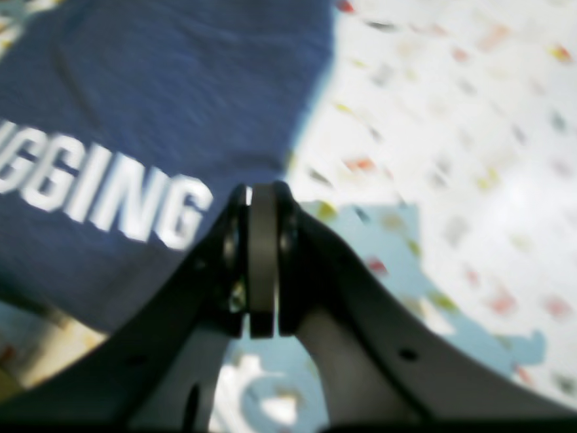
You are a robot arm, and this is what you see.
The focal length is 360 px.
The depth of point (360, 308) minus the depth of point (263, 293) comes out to -23 millimetres.
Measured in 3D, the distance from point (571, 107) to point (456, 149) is 65 millimetres.
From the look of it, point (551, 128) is 195 millimetres from the camera.
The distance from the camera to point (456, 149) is 195 millimetres.
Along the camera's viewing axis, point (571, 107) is 197 millimetres out.
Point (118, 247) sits 188 millimetres from the camera.
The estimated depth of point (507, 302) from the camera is 181 millimetres.
